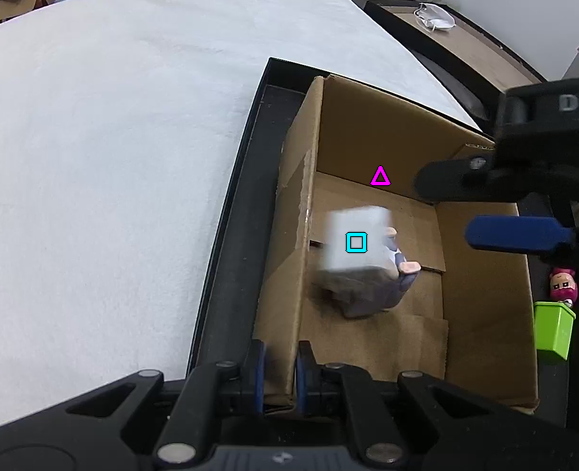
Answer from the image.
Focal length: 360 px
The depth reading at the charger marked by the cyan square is 0.20 m.
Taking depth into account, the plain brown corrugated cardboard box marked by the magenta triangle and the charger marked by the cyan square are 0.10 m apart.
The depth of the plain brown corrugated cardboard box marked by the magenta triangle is 0.28 m.
